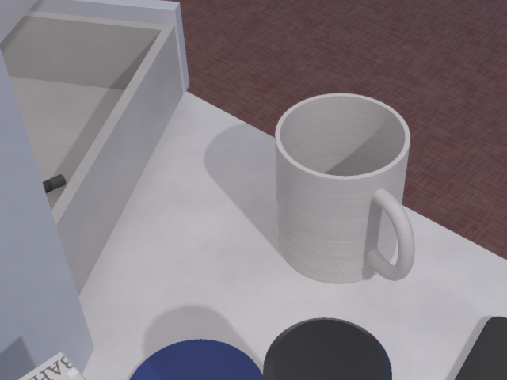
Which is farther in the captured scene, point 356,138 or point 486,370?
point 356,138

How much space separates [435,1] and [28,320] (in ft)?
7.23

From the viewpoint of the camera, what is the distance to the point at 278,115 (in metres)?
2.00

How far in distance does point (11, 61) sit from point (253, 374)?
1.205 ft

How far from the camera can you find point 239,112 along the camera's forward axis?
2018 mm

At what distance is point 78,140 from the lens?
0.61 m

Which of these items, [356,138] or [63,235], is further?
[356,138]

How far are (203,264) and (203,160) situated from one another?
0.11 m

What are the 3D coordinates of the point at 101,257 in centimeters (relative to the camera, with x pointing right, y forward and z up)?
(-10.7, 54.0, -4.8)

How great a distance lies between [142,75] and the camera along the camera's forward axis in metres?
0.56

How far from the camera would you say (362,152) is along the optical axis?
0.53m

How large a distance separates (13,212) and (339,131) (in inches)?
9.58

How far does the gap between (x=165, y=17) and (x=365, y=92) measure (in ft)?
4.95

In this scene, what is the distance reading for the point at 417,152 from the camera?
1879 mm

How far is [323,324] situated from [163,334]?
7.39 inches

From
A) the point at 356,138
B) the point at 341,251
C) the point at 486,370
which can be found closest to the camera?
the point at 486,370

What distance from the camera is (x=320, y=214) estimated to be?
0.47 m

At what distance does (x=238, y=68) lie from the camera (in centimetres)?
216.4

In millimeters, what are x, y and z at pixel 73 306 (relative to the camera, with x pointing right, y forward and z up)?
(-104, 444, -68)

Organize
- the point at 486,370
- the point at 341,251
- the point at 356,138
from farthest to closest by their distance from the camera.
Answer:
the point at 356,138 → the point at 341,251 → the point at 486,370

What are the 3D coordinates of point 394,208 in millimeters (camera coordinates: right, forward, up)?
(82, 448, -11)

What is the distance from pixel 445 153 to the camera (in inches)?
73.74

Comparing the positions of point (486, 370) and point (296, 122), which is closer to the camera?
point (486, 370)
